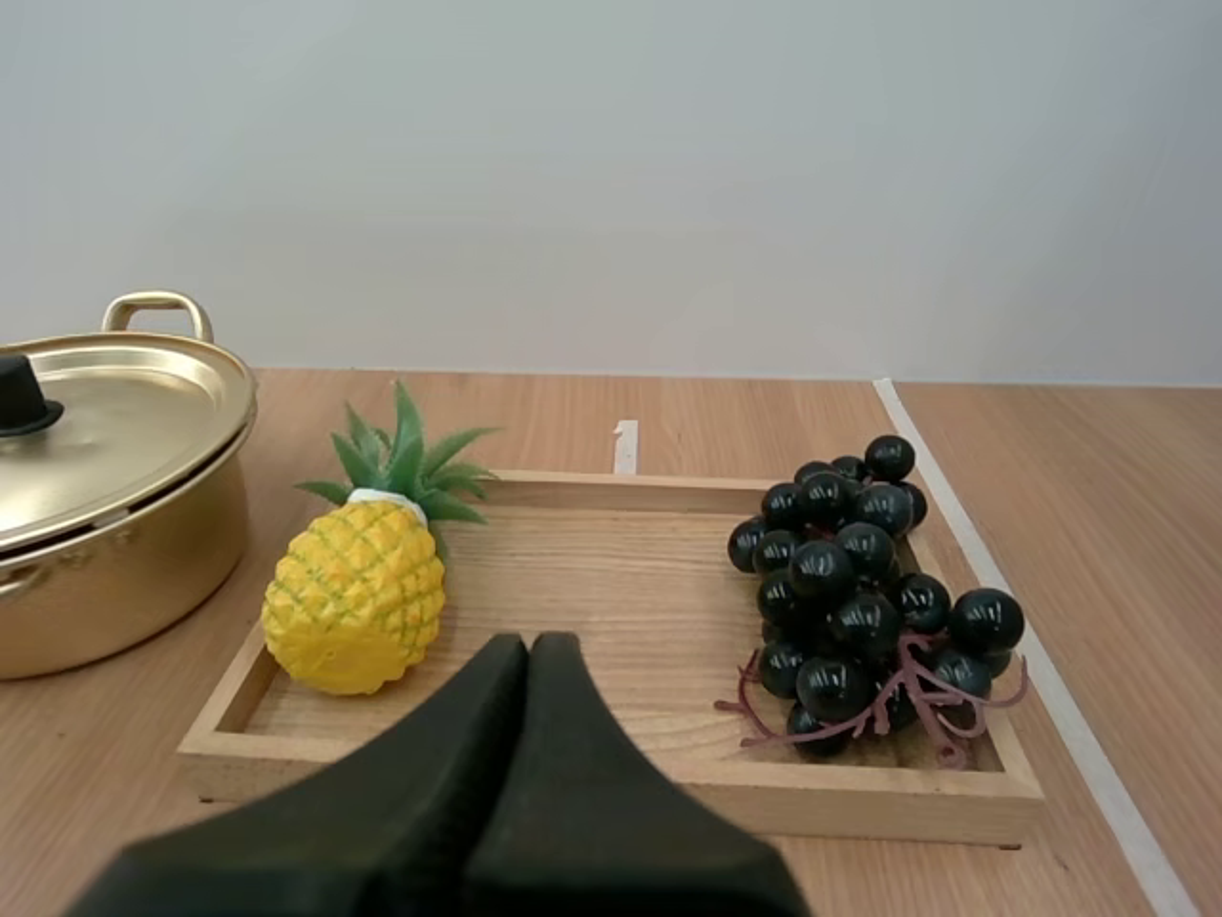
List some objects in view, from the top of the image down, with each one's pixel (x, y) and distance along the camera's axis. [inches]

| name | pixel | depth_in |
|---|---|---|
| gold metal pot | [123, 495] | 9.8 |
| wooden tray | [638, 570] | 12.4 |
| yellow toy pineapple | [354, 602] | 9.0 |
| black grape bunch | [862, 642] | 8.8 |

